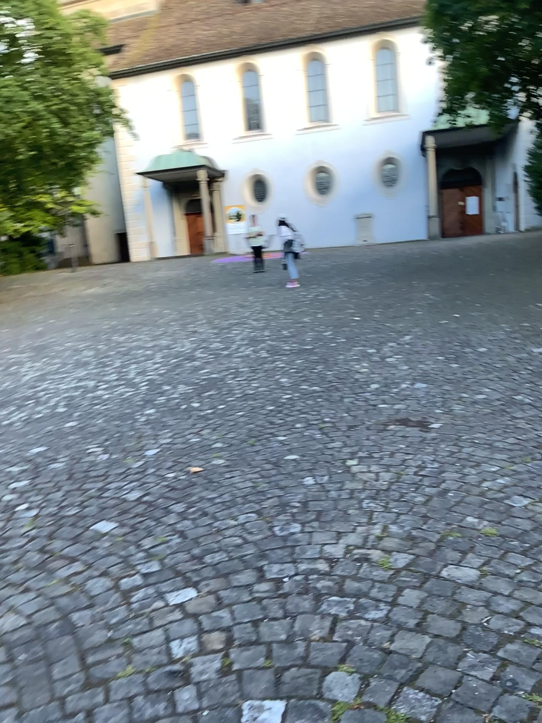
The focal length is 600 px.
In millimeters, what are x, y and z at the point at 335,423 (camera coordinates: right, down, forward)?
(425, 451, 3887)

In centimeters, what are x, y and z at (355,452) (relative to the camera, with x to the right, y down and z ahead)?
(47, 54, 330)

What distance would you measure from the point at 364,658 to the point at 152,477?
1.84 meters

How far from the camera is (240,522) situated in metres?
2.51

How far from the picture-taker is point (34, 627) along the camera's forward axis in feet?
6.18

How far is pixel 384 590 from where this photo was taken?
1892 millimetres

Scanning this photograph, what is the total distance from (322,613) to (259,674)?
1.01ft

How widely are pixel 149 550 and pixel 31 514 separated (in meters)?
0.83

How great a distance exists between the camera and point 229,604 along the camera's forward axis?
1889mm

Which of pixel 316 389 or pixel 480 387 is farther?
pixel 316 389

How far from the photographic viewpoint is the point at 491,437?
3.27 meters

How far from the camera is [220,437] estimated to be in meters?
3.82

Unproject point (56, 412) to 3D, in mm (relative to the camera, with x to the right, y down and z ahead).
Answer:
(-1755, 484, 4973)

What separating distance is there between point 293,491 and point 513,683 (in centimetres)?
146

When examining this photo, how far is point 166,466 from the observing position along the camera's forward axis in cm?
337

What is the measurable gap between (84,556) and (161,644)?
0.73 meters

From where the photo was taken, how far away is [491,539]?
2154 mm

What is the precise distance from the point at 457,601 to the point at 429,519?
59 cm

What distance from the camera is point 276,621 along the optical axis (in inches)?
69.8
